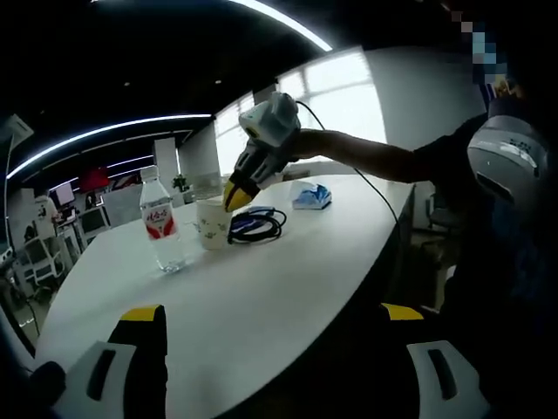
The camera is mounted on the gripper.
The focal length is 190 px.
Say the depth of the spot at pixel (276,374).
10.1 centimetres
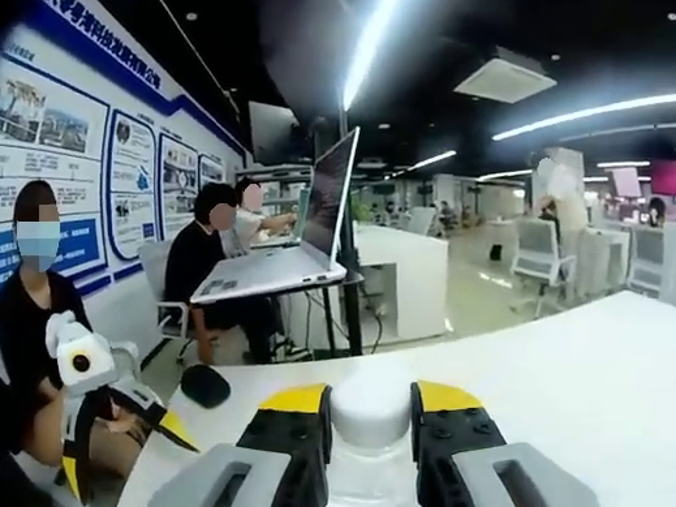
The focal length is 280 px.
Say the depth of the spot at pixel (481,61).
215.5 centimetres
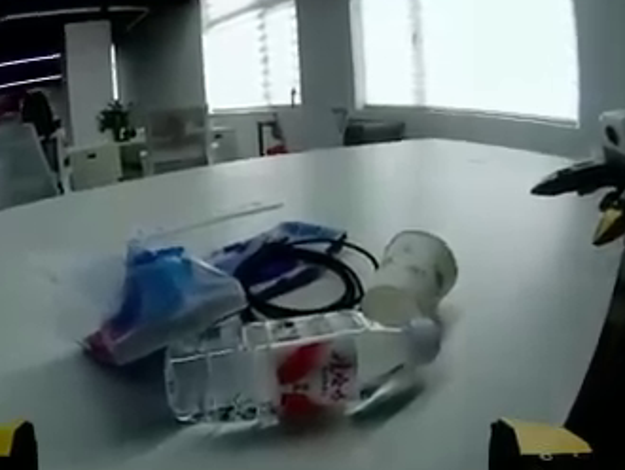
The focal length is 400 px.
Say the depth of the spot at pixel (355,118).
312.6 centimetres
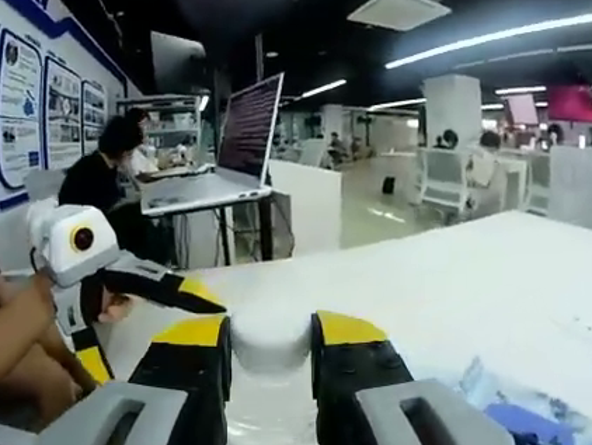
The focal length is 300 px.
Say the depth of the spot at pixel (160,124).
444.1 centimetres
